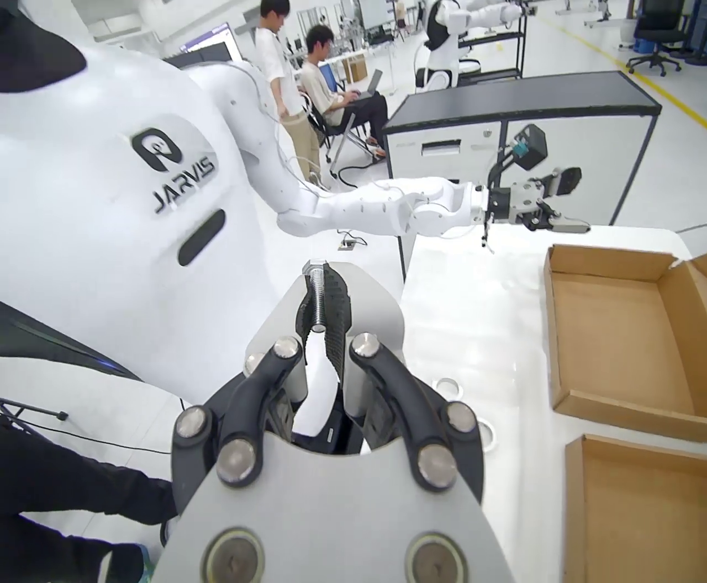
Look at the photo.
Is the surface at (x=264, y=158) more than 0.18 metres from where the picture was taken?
yes
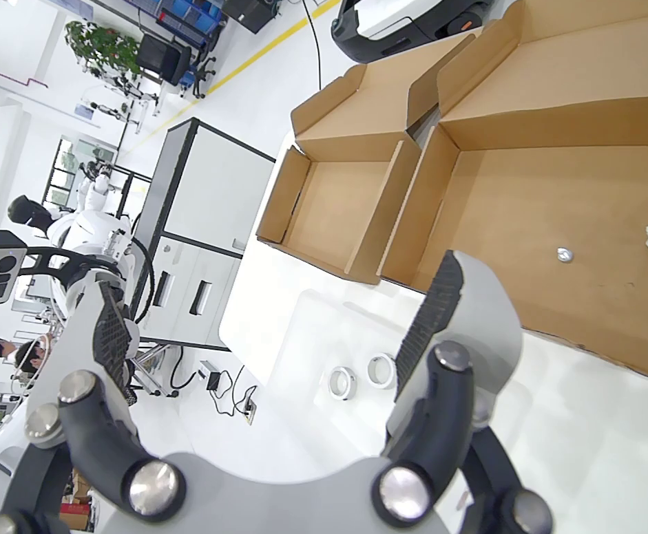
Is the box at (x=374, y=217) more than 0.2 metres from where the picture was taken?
yes
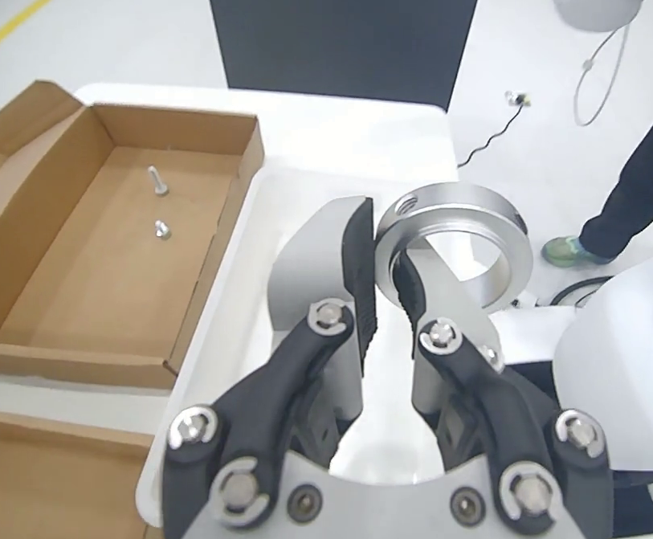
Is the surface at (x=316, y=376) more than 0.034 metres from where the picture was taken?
yes
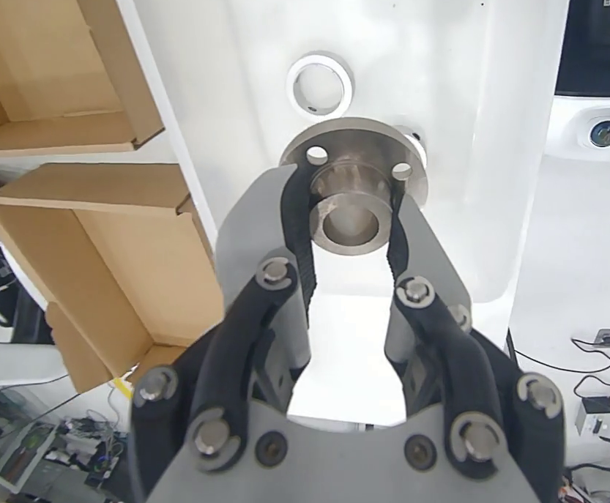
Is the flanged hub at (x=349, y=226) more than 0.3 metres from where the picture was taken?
no
